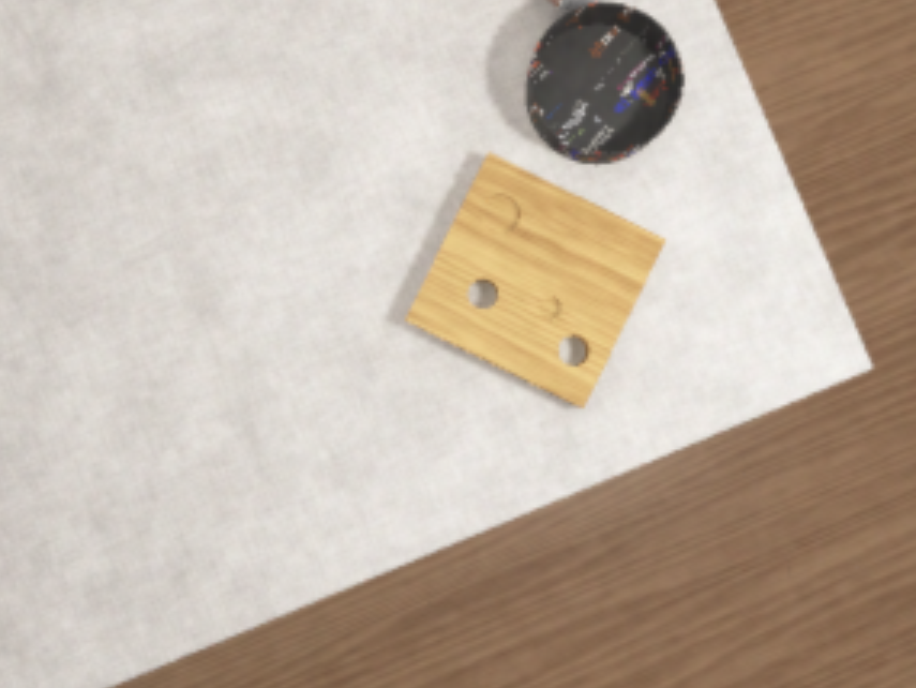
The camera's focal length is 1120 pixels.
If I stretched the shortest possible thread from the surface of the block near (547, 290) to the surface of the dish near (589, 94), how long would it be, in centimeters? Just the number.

3

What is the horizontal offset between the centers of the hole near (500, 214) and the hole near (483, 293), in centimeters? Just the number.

7

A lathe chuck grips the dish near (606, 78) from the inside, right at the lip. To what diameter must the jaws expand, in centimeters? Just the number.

13

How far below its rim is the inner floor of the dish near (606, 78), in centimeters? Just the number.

5

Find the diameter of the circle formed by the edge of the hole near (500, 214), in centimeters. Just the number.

3

